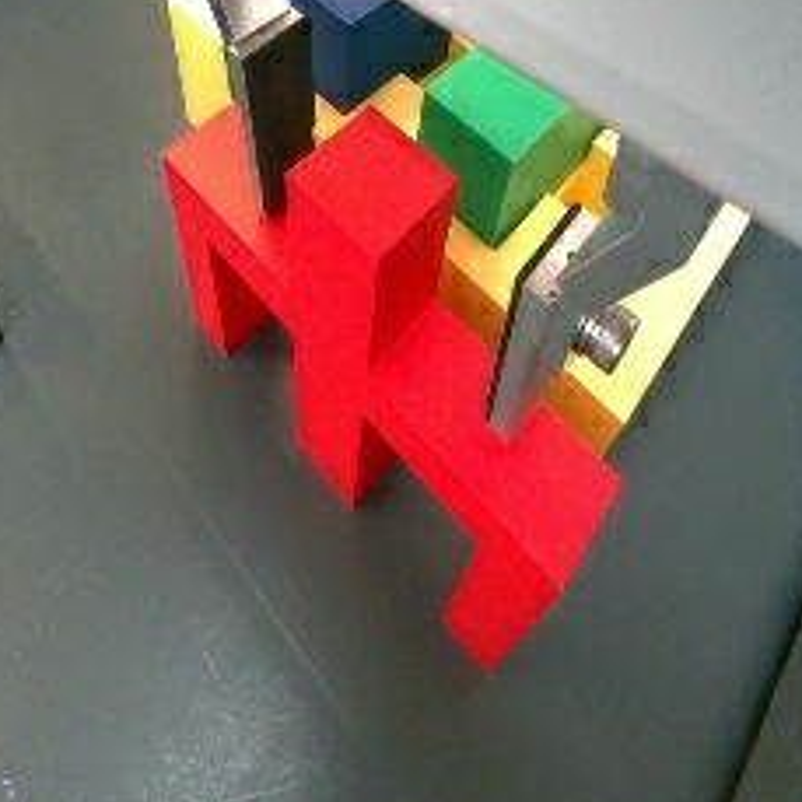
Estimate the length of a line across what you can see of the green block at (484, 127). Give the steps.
True size ≈ 5.1 cm
Opposite edges: (437, 80), (549, 191)
Apparent size = √((549 − 437)² + (191 − 80)²) = 158 px
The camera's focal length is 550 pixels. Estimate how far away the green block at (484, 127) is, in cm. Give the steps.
Depth = focal length × true size ÷ apparent size = 550 × 5.1 ÷ 158 = 17.8 cm
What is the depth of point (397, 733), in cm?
17.3
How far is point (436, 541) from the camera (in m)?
0.200
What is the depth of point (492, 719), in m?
0.176
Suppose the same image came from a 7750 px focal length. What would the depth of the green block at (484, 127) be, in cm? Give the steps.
Depth = focal length × true size ÷ apparent size = 7750 × 5.1 ÷ 158 = 250.2 cm
